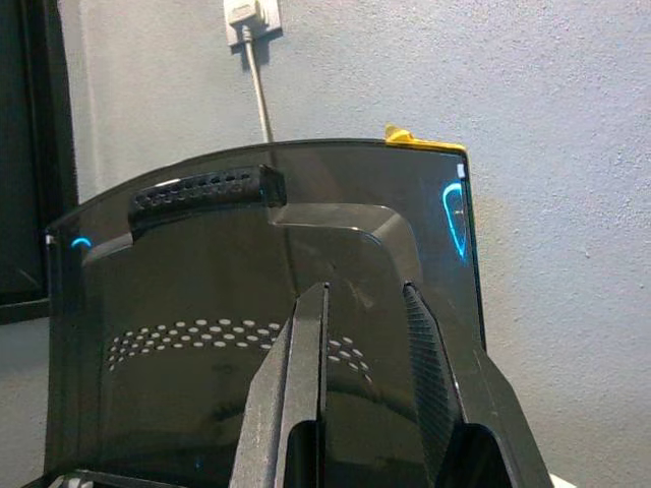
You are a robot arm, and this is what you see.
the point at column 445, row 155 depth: 293 millimetres
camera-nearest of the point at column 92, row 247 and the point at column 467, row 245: The point at column 467, row 245
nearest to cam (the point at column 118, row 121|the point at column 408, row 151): The point at column 408, row 151
